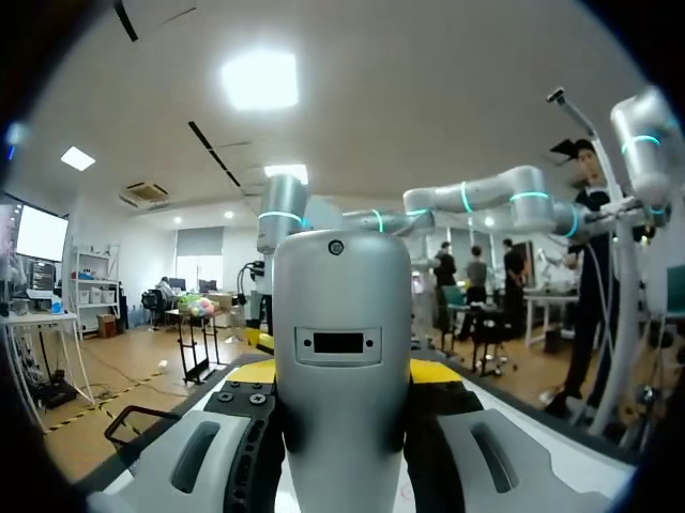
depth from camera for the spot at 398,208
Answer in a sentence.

It's roughly 14.4 feet from the lens.

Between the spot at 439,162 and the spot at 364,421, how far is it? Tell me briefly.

11.0 feet or so.

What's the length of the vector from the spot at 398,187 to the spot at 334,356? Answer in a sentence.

The distance is about 13.1 feet.

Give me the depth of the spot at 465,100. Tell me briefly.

5.0 feet or so.

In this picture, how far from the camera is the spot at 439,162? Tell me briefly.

Looks like 9.2 feet.

